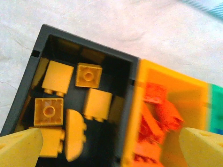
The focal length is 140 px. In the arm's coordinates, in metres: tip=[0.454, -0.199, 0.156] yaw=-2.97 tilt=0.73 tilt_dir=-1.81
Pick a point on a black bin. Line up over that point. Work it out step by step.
Black bin: at (26, 78)
Spot straight below the gripper: (85, 123)
Error right in the image ≈ -0.067 m
Error up in the image ≈ 0.048 m
Image right, in the arm's axes = (cos(yaw), sin(yaw)) = (cos(-2.97), sin(-2.97)) = (-0.985, -0.171)
Image up, in the arm's axes = (-sin(yaw), cos(yaw)) = (0.171, -0.985)
Move = error right × image right + error up × image up = -0.067 × (-0.985, -0.171) + 0.048 × (0.171, -0.985) = (0.074, -0.036) m
New position = tip + move = (0.454, -0.199) + (0.074, -0.036) = (0.528, -0.235) m
Distance to move = √(0.074² + (-0.036)²) = 0.082 m
Already lined up (within 0.02 m)? 0.082 ≥ 0.02, so no
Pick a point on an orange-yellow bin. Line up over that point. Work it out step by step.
Orange-yellow bin: at (174, 75)
Spot straight below the gripper: (85, 123)
Error right in the image ≈ 0.112 m
Error up in the image ≈ 0.065 m
Image right, in the arm's axes = (cos(yaw), sin(yaw)) = (cos(-2.97), sin(-2.97)) = (-0.985, -0.171)
Image up, in the arm's axes = (-sin(yaw), cos(yaw)) = (0.171, -0.985)
Move = error right × image right + error up × image up = 0.112 × (-0.985, -0.171) + 0.065 × (0.171, -0.985) = (-0.099, -0.083) m
New position = tip + move = (0.454, -0.199) + (-0.099, -0.083) = (0.355, -0.282) m
Distance to move = √((-0.099)² + (-0.083)²) = 0.129 m
Already lined up (within 0.02 m)? 0.129 ≥ 0.02, so no
